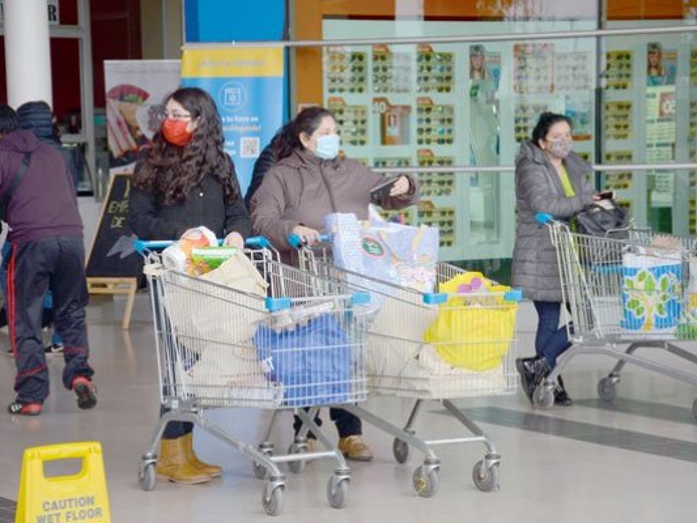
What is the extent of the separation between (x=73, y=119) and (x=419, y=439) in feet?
37.6

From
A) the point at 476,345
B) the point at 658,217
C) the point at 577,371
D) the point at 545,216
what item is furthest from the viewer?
the point at 658,217

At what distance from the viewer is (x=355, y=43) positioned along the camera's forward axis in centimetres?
1334

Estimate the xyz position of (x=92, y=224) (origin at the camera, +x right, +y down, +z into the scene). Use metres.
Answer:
(-2.61, -0.38, 16.71)

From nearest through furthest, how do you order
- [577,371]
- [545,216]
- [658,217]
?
[545,216] → [577,371] → [658,217]

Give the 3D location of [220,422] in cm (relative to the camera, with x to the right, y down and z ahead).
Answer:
(-71, 90, 909)

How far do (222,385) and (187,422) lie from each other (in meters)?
0.79

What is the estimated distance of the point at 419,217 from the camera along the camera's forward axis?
13.5 meters

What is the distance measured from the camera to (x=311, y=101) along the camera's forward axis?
13.5m

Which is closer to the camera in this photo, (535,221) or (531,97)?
(535,221)

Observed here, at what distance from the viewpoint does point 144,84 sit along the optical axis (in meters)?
15.6

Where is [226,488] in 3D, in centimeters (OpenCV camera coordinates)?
(-54, 101, 729)

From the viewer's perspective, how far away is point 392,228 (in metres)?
7.26

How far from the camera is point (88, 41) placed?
17819 mm

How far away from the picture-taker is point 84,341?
31.4 ft

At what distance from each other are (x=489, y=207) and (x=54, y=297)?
188 inches

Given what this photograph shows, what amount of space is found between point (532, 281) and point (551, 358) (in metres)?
0.46

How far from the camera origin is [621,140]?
13054 mm

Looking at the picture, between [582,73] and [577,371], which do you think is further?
[582,73]

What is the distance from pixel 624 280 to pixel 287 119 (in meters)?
5.37

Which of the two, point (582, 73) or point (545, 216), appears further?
point (582, 73)

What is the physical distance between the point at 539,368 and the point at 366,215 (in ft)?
6.72

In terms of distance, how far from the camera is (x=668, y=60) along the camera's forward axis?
13004mm
